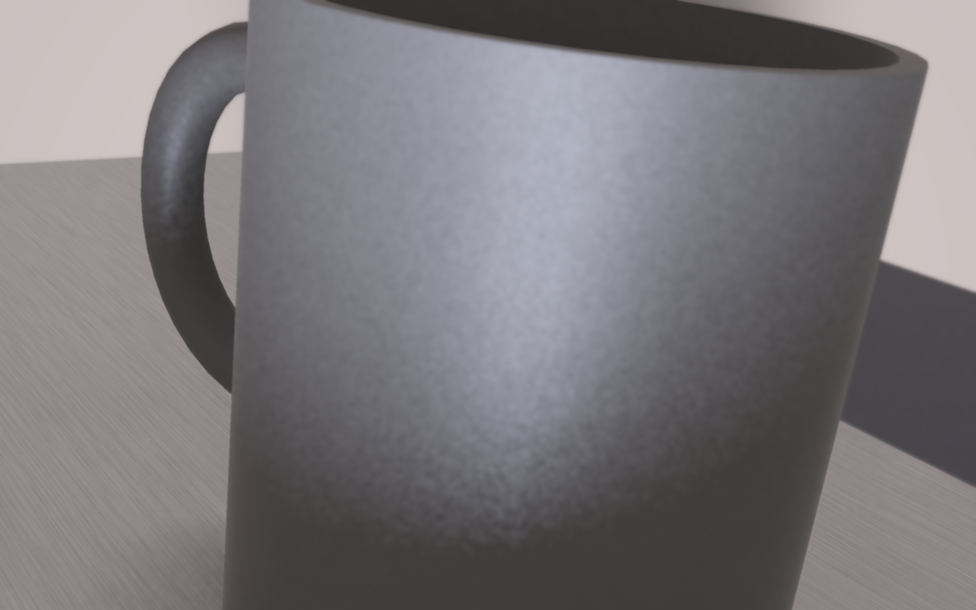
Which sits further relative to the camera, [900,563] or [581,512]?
[900,563]

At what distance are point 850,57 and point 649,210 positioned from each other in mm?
56

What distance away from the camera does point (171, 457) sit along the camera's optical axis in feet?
0.632

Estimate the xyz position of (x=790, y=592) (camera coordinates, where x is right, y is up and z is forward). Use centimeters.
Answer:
(3.7, -3.5, 13.7)

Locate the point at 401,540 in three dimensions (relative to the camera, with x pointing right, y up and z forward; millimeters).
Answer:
(-9, -24, 116)

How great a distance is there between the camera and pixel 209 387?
219 millimetres

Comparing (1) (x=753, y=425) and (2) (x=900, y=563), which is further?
(2) (x=900, y=563)

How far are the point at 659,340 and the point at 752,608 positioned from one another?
0.040 meters

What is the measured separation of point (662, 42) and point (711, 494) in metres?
0.077

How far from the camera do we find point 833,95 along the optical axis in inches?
4.08

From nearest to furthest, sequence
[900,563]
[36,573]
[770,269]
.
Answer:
[770,269]
[36,573]
[900,563]

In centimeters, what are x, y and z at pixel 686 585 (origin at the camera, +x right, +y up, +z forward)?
(2.1, -3.0, 11.9)

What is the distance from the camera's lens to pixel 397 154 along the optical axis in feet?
0.342

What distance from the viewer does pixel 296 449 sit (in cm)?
12.2

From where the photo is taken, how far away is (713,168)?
101 mm

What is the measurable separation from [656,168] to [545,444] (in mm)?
29

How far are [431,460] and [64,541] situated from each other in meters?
0.080

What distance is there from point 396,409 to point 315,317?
0.042 feet

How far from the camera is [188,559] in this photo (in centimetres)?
16.6

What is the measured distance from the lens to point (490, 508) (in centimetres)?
11.2

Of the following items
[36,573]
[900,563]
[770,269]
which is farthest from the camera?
[900,563]

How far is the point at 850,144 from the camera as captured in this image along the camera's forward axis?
4.24 inches
